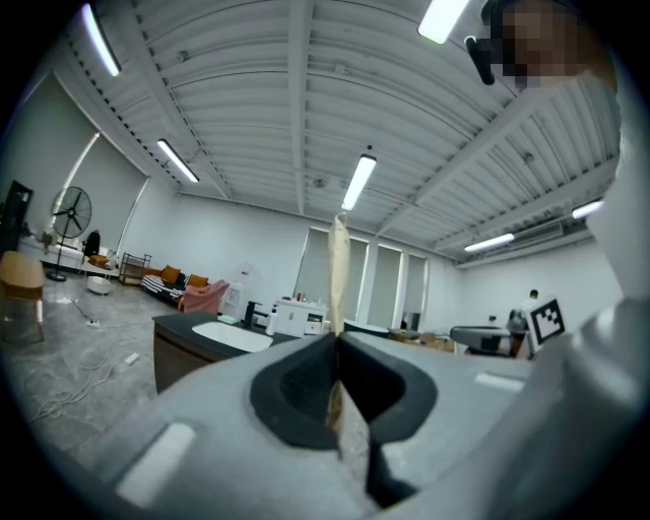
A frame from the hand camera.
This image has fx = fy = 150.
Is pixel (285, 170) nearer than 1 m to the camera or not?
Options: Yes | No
No

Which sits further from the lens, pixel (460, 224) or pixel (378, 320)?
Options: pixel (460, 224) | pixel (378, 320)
pixel (378, 320)

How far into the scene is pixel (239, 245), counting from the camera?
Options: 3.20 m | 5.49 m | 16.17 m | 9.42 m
3.20 m

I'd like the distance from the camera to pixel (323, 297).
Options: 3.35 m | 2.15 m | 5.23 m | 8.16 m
3.35 m

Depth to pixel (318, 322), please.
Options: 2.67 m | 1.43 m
2.67 m

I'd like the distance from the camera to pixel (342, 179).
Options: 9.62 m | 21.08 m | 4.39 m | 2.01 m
2.01 m

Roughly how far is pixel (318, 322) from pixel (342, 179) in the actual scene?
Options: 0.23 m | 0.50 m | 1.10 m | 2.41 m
2.41 m

